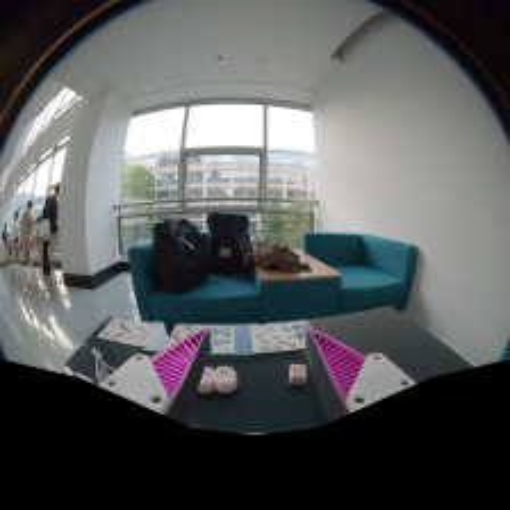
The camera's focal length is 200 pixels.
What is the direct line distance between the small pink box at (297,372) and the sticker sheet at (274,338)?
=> My estimate is 198mm.
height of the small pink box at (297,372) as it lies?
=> Its top is 35mm up.
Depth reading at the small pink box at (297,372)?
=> The small pink box at (297,372) sits about 394mm away.
